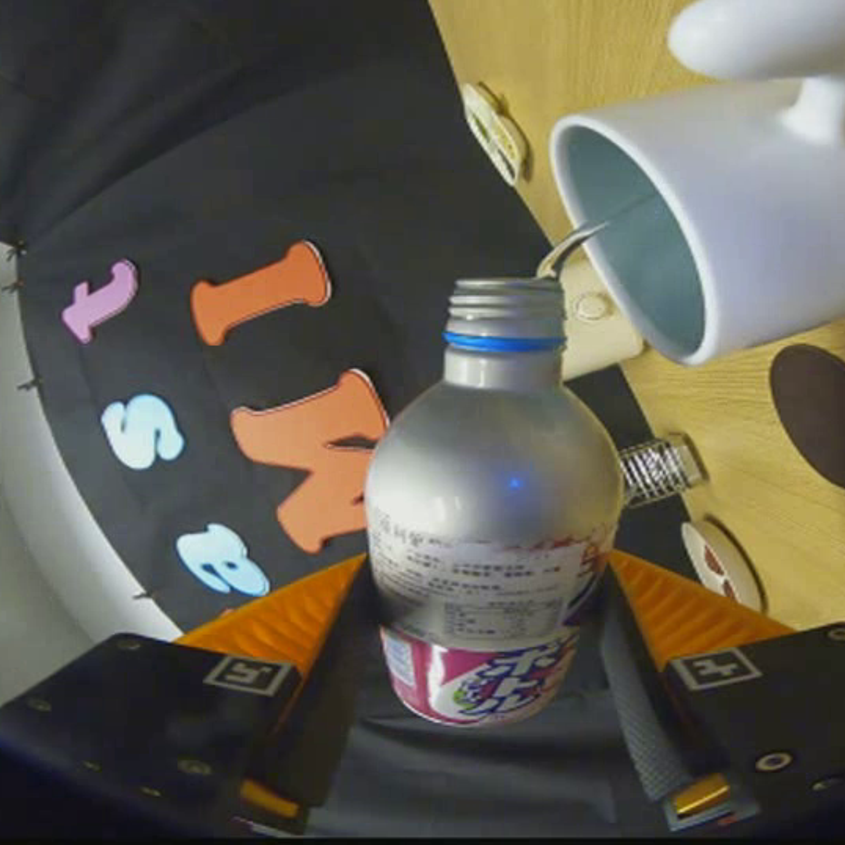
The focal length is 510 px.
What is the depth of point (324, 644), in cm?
9.1
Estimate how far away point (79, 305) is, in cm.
88.6
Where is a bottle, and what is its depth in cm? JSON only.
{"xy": [492, 489], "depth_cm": 9.9}
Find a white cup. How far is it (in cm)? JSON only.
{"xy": [800, 195], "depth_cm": 7.6}
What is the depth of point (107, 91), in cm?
63.9
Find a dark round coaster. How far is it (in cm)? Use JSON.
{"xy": [826, 407], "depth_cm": 20.4}
